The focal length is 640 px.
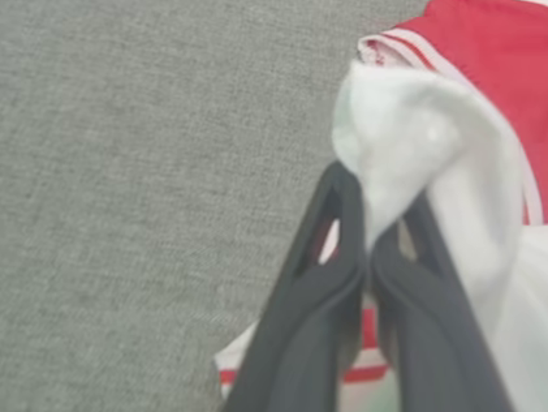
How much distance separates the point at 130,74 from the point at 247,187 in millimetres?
62

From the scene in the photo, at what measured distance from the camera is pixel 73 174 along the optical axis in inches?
8.34

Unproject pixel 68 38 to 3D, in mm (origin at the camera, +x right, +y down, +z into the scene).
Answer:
(-74, -62, 245)

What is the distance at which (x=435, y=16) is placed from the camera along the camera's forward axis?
0.279 meters

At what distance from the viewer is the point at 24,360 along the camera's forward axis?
7.14 inches

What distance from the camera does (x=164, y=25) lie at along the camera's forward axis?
0.257 metres

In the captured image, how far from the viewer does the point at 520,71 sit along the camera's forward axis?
25.6 cm

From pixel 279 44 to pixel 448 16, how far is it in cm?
8.2

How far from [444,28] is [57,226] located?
176 mm

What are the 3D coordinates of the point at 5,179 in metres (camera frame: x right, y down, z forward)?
(-0.079, -0.009, 0.208)

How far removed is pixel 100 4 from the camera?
0.258 m

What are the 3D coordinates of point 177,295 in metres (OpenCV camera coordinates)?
(-0.027, 0.025, 0.195)

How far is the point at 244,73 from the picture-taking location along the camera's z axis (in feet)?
0.812

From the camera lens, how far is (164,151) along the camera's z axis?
22.1 centimetres

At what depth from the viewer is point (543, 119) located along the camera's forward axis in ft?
0.795

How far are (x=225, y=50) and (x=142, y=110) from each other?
0.146ft

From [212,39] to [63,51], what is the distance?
0.175 feet

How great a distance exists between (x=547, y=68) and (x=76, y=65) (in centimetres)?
18.7
